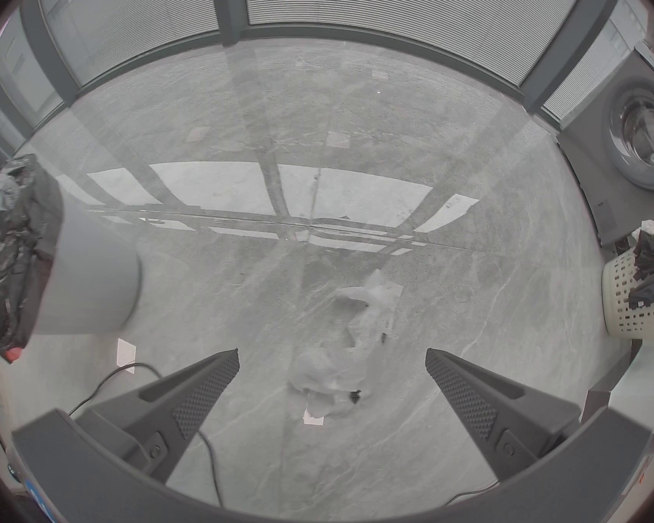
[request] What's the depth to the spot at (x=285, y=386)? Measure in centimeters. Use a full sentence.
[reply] The estimated depth of the spot at (x=285, y=386) from the camera is 24.9 centimeters.
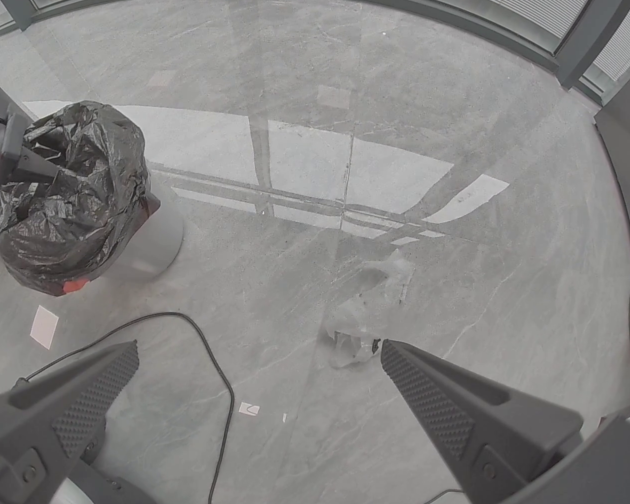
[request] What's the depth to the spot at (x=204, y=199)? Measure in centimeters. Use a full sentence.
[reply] The estimated depth of the spot at (x=204, y=199) from the camera is 46.9 centimeters.
